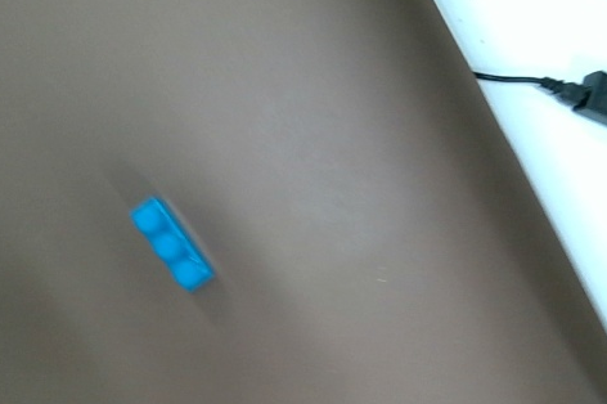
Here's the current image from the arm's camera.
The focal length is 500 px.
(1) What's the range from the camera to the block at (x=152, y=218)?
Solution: Approximately 48.8 centimeters.
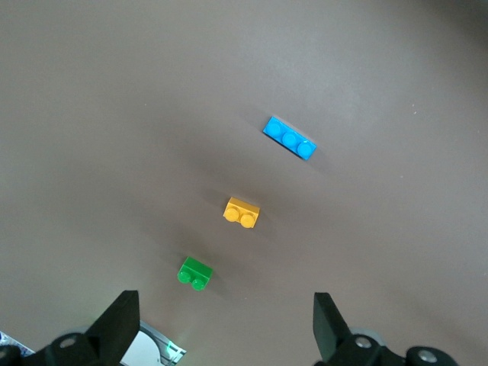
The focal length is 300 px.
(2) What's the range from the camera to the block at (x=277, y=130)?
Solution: Approximately 50.7 centimeters.
